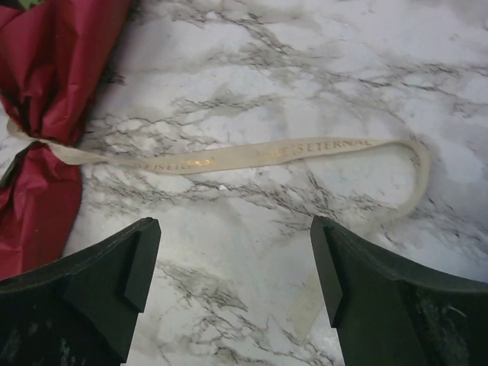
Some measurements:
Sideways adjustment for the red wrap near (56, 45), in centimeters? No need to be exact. left 19 centimeters
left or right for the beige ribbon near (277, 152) right
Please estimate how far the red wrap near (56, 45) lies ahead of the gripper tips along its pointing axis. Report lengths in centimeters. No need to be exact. around 23 centimeters
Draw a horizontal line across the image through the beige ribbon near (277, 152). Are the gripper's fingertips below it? yes
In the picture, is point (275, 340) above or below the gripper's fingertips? below
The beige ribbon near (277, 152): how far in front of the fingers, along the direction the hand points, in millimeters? around 150 millimeters
